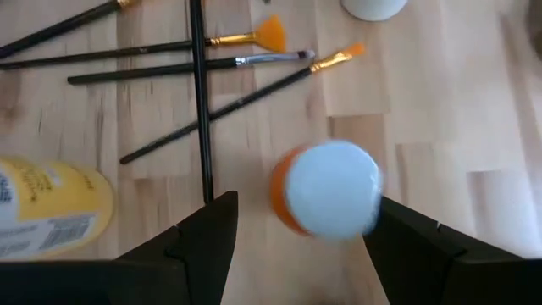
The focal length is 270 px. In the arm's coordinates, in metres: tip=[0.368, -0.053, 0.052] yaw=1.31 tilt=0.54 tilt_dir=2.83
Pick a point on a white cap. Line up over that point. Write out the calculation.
White cap: pixel (334, 179)
Where the gripper would land: (303, 199)
Error right in the image ≈ 0.004 m
Error up in the image ≈ 0.005 m
Image right, in the arm's axes = (cos(yaw), sin(yaw)) = (cos(1.31), sin(1.31)) = (0.258, 0.966)
Image up, in the arm's axes = (-sin(yaw), cos(yaw)) = (-0.966, 0.258)
Move = error right × image right + error up × image up = 0.004 × (0.258, 0.966) + 0.005 × (-0.966, 0.258) = (-0.004, 0.005) m
Goal = tip + move = (0.368, -0.053) + (-0.004, 0.005) = (0.364, -0.048) m
Distance to move = √((-0.004)² + 0.005²) = 0.006 m
Lined up to begin with (within 0.02 m)? 0.006 < 0.02, so yes
